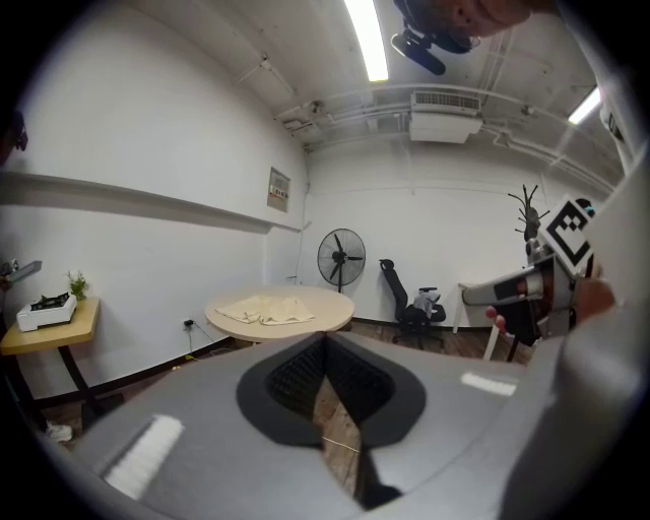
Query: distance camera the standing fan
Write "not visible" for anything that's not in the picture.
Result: 1.95 m
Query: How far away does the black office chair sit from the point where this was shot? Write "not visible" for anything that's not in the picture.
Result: 1.67 m
